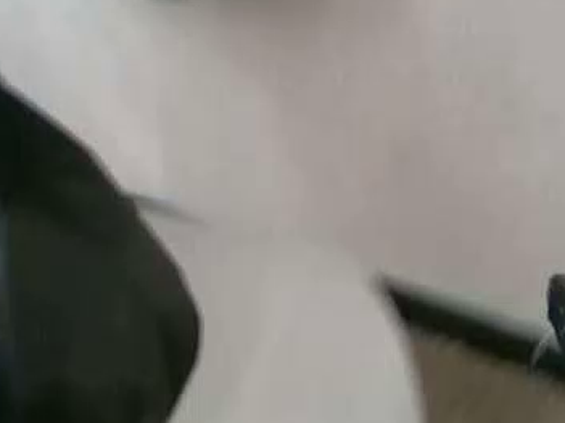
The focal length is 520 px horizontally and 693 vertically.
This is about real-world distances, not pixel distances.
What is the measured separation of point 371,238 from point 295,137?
0.12m

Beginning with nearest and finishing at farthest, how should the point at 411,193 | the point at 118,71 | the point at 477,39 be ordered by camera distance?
1. the point at 477,39
2. the point at 411,193
3. the point at 118,71

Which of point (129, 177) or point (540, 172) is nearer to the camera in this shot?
point (540, 172)

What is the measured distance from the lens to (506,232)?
44.4cm

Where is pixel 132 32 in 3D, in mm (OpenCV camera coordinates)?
(-157, -139, 546)

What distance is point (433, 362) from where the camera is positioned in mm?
584

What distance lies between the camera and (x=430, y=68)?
382 mm

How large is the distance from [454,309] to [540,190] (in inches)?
7.08

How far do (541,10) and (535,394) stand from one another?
330 mm

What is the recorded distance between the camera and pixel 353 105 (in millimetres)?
446

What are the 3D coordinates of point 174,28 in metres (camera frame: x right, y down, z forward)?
(-0.105, -0.131, 0.508)

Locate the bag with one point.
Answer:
(15, 299)

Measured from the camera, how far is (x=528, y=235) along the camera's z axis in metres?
0.43

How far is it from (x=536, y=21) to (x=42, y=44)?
1.919ft

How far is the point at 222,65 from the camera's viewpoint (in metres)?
0.51

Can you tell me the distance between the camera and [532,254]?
445mm

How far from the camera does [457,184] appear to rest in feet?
1.44
